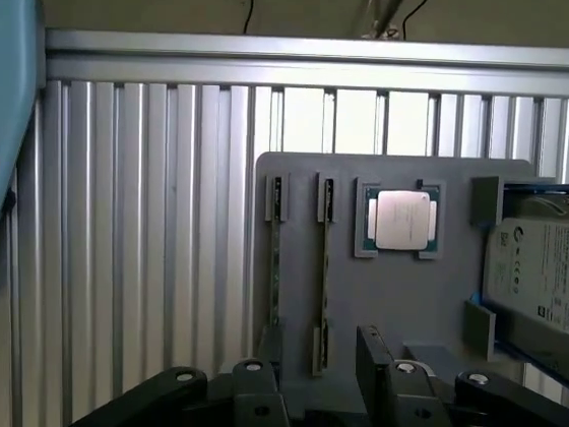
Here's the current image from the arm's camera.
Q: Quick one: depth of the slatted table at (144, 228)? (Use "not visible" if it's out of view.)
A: Approx. 30.7 centimetres.
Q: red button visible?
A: No.
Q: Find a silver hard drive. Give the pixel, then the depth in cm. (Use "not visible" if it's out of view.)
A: (562, 278), 21.3 centimetres
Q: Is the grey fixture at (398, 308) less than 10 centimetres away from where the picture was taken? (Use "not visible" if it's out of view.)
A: No.
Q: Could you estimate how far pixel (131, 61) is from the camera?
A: Approx. 30.1 centimetres.
